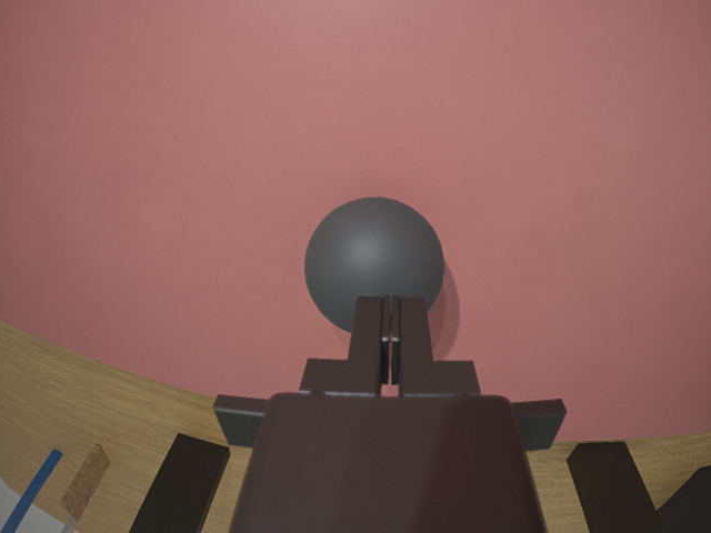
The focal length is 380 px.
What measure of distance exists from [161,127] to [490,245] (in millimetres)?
203

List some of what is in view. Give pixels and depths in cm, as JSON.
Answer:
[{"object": "ball", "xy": [371, 258], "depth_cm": 14.9}]

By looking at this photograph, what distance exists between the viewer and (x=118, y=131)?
0.656 ft

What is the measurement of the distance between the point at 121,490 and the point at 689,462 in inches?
135.75

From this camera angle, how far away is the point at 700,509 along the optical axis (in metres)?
1.183

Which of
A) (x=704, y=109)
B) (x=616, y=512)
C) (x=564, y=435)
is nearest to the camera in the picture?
(x=704, y=109)

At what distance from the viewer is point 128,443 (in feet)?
5.247

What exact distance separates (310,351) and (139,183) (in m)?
0.158

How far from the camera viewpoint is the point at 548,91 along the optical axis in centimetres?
16.4

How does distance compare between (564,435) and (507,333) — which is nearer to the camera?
(507,333)

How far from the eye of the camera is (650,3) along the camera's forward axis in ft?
0.421

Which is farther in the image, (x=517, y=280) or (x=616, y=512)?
(x=616, y=512)

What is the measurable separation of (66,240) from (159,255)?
9.7cm

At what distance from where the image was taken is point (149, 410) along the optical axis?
1.420m

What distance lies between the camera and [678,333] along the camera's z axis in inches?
8.44

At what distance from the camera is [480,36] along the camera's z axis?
0.157 meters

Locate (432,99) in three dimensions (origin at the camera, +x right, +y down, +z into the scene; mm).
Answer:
(37, -83, 175)

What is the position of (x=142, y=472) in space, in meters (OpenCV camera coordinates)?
(-1.231, 1.145, 1.726)
